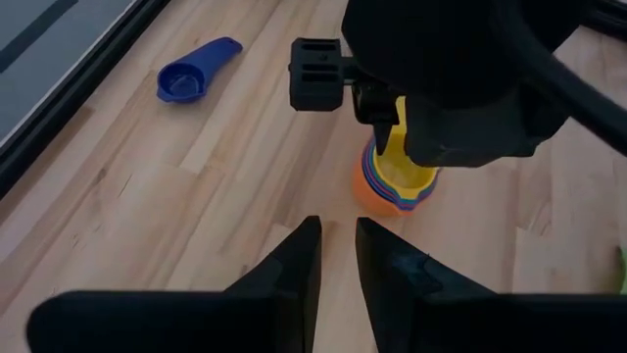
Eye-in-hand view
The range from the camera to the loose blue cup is 14.8 inches.
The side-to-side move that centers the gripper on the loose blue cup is 6.1 inches left.
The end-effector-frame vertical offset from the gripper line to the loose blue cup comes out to 1.9 inches up.
